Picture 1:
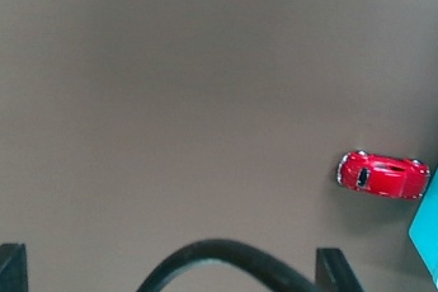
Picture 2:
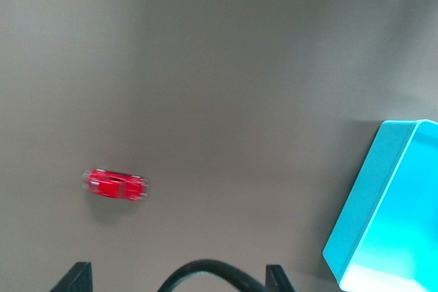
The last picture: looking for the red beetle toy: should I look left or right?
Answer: left
